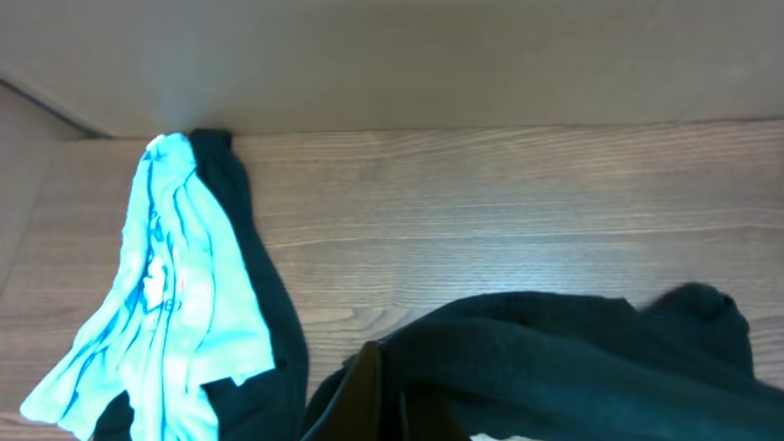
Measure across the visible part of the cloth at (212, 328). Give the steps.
Actual size ≈ 20.7 cm
Opposite edges: (114, 281), (272, 357)
Size in pixels = √((272 − 114)² + (357 − 281)²) = 175 px
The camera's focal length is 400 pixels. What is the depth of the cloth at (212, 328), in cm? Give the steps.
Depth = focal length × actual size ÷ size in pixels = 400 × 20.7 ÷ 175 = 47.3 cm
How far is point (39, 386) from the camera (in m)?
0.439
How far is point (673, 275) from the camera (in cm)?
47.3
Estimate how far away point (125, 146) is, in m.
0.595
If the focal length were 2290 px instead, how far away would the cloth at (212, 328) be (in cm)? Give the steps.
Depth = focal length × actual size ÷ size in pixels = 2290 × 20.7 ÷ 175 = 270.9 cm
